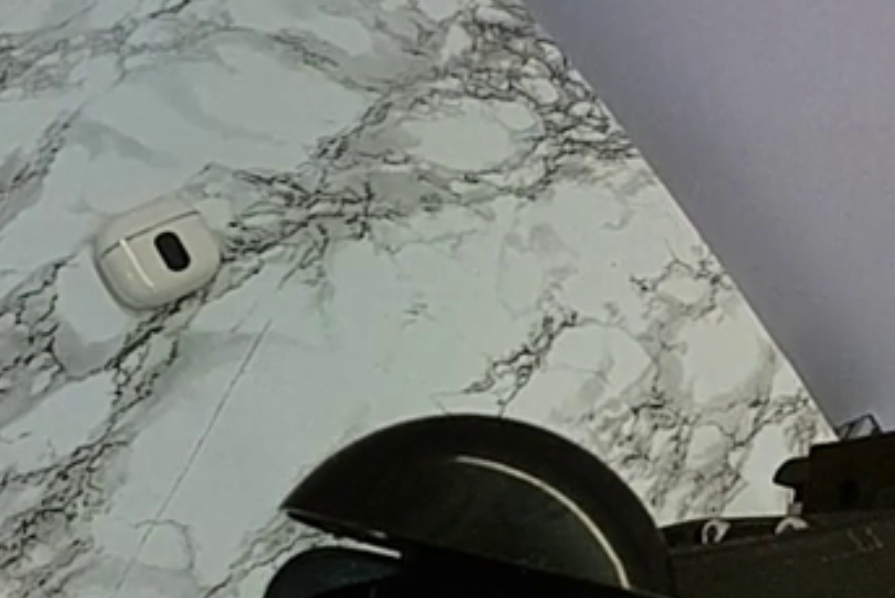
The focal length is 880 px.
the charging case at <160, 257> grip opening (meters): 0.054
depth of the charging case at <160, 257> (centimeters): 37.6
